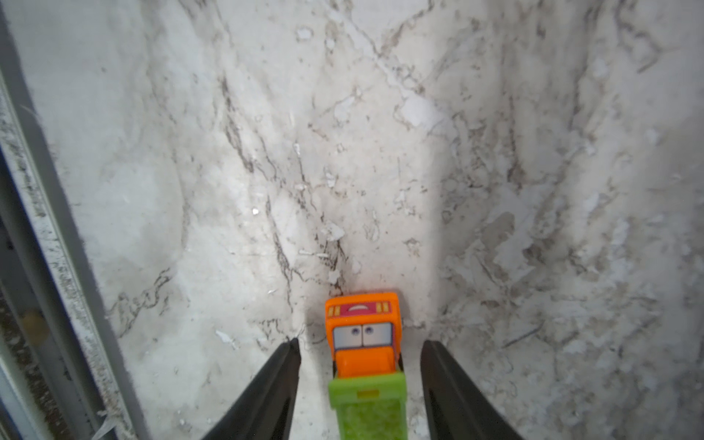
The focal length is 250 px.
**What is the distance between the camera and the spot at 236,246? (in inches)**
It's roughly 3.9 in from the lens.

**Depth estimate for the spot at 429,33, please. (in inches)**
The spot at 429,33 sits about 3.2 in away.

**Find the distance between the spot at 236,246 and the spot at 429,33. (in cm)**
Close to 10.1 cm.

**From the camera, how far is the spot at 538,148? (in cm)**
Around 9.3 cm.

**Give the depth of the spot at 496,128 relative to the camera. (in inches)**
Maybe 3.6 in.

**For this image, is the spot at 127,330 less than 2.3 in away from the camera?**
No

